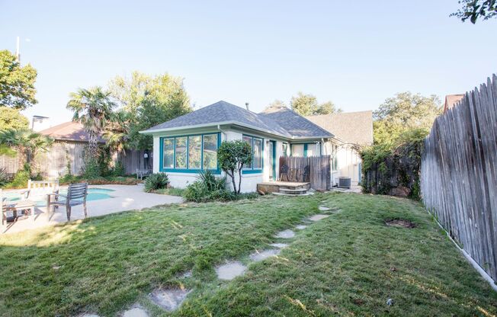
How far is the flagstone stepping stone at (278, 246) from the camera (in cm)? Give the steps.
Edges: (269, 245), (287, 245)
Actual size ≈ 30.5 cm
Size in the image = 287 - 269 = 18 px
Focal length ≈ 240 px
Distance from the camera = focal length · actual size / size in the image = 240 · 30.5 / 18 = 406.7 cm
